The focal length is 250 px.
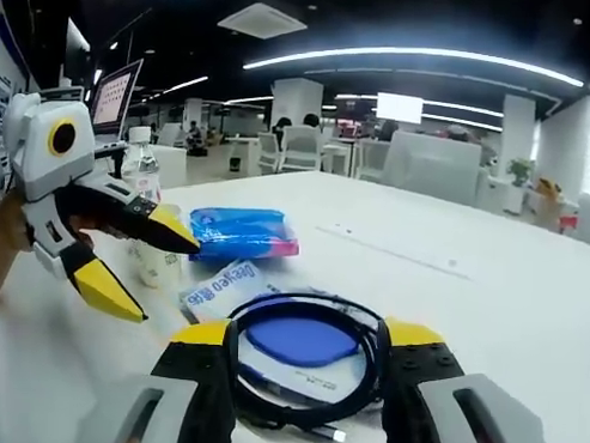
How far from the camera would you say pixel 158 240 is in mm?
178

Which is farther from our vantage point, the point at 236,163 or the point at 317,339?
the point at 236,163

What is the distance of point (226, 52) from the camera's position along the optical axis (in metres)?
3.870

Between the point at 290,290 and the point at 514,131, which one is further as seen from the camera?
the point at 514,131

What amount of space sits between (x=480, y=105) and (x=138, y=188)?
18.326 feet

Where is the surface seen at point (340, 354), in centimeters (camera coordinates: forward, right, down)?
(18.3, 3.6, 10.8)

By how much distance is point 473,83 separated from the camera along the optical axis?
3507 millimetres

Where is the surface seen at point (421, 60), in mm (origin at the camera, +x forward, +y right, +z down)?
(3378, 2198, -2793)

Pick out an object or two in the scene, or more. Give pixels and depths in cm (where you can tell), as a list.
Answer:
- table (496, 278): 31.0 cm
- water bottle (140, 175)
- white printed packet (219, 289): 24.6 cm
- cable (372, 375)
- paper cup (153, 264): 23.7 cm
- blue packet (242, 234)

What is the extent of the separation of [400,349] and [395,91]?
526.5 cm

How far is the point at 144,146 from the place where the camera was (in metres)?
0.288

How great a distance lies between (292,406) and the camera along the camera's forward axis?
14.3 centimetres

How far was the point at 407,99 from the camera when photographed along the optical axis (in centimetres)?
273.4

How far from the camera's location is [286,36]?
322.6 cm

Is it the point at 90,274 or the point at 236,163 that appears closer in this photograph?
the point at 90,274

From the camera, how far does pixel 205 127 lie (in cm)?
488.0

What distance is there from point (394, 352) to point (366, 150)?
265.8 cm

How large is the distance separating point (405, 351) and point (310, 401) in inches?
4.14
